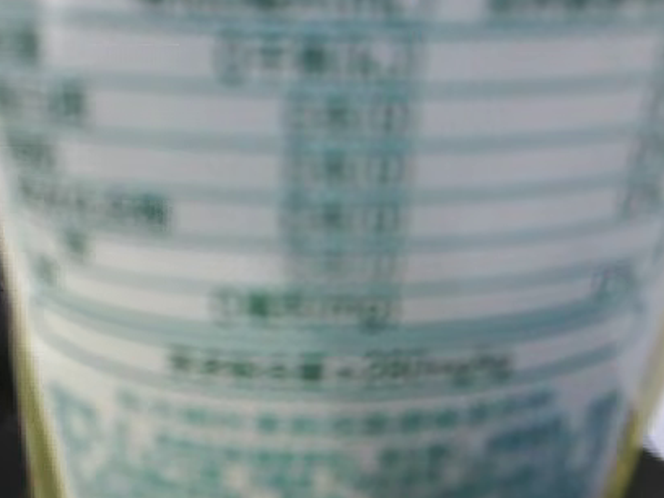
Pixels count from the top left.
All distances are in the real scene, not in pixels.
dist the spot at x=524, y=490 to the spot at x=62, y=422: 1.3 in
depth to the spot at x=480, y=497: 2.2 in
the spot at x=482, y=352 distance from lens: 1.9 in
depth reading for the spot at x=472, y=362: 1.9 in
